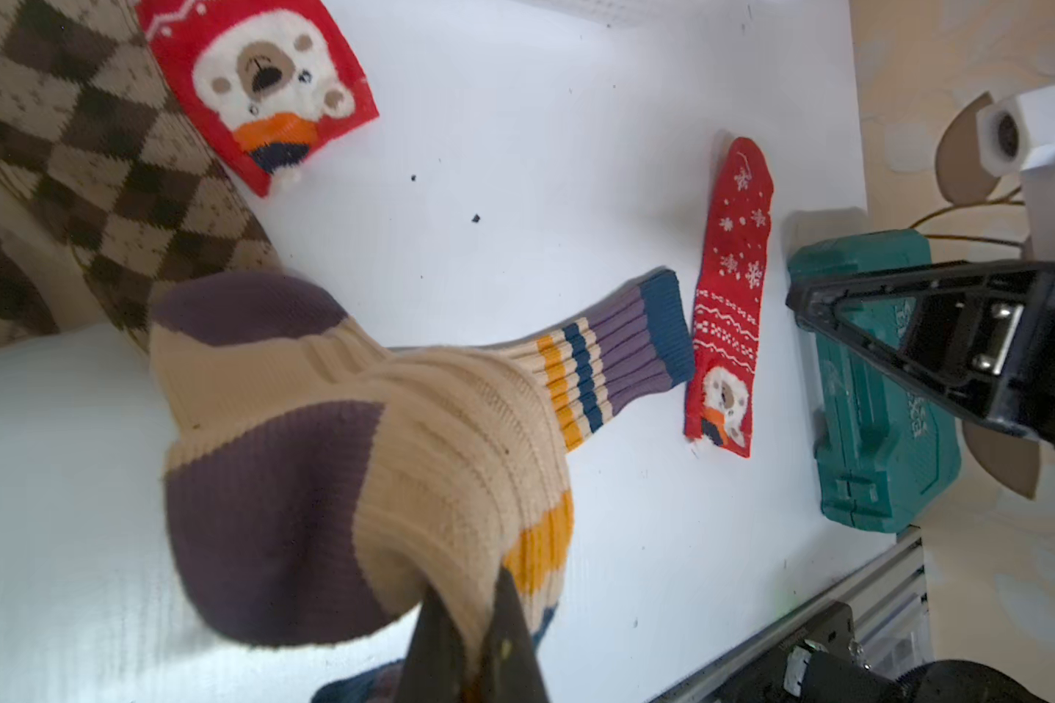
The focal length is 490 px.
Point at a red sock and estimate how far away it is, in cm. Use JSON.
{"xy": [740, 208], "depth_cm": 40.9}
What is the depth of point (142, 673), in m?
0.186
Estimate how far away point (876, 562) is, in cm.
50.8
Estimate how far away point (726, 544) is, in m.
0.378
